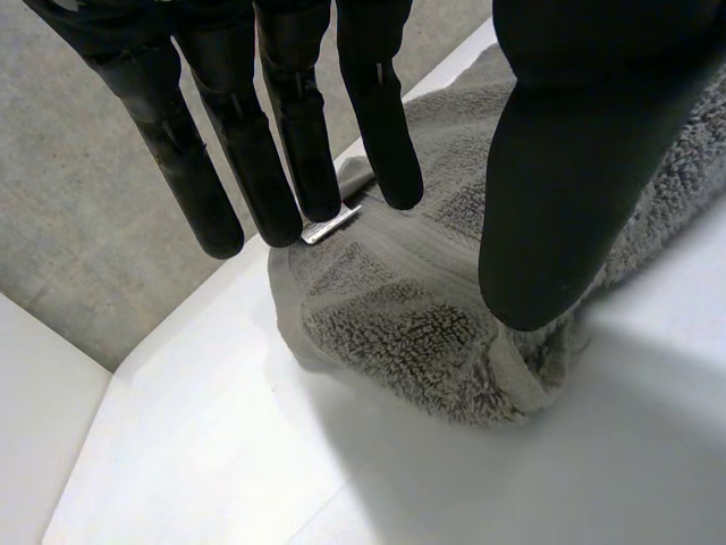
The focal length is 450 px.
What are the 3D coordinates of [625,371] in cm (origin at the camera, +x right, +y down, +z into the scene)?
(7.1, 2.6, 12.0)

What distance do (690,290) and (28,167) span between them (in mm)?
675

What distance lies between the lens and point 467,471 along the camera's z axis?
12.8 cm

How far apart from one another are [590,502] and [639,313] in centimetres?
5.7

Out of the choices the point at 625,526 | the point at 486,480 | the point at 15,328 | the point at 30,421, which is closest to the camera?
the point at 625,526

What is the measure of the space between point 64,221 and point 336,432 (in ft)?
1.842

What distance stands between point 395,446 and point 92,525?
0.772 ft

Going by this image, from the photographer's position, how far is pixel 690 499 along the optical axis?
0.307 ft

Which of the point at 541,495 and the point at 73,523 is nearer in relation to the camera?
the point at 541,495

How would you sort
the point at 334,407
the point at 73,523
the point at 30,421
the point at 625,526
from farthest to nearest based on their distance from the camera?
the point at 30,421, the point at 73,523, the point at 334,407, the point at 625,526

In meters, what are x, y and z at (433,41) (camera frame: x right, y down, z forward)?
(0.108, -0.365, 0.688)

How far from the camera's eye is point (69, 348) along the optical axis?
578mm

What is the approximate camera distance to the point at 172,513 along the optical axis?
214mm

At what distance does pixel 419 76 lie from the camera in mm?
692

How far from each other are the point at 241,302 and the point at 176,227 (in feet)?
0.903

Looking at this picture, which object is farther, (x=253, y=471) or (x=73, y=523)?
(x=73, y=523)

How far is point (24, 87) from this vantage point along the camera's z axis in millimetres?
529

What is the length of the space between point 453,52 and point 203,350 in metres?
0.583

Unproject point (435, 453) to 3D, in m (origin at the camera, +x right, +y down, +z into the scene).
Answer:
(0.022, 0.056, 0.140)

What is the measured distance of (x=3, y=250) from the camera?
0.557m

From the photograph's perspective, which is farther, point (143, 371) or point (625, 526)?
point (143, 371)

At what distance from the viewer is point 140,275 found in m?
0.617

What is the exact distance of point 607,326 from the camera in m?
0.134
